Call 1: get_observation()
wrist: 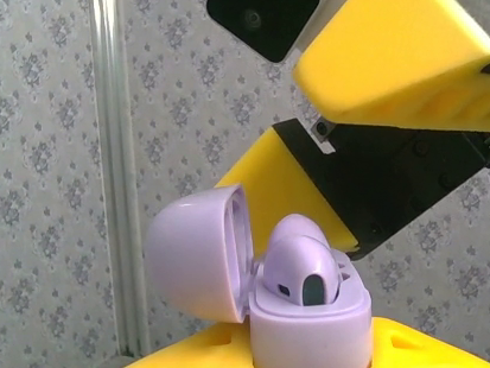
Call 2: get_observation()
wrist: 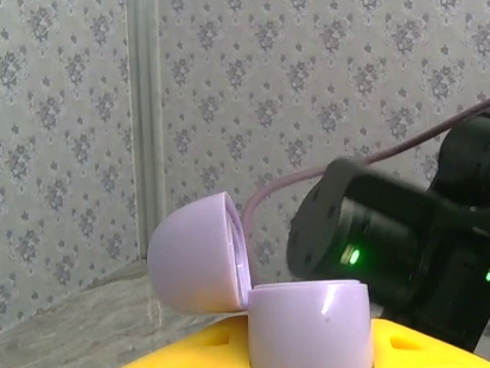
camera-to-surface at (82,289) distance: 84.1 cm.
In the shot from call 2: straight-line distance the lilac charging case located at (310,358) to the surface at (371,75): 72.2 cm.
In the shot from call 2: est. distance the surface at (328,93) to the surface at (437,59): 18.3 cm.
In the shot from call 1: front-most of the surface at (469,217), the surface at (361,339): The surface at (361,339).
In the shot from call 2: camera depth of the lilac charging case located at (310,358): 6.6 cm.
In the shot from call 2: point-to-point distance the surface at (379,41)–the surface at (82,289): 65.2 cm.
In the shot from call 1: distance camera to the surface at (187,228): 7.6 cm.
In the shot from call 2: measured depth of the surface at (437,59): 67.8 cm.
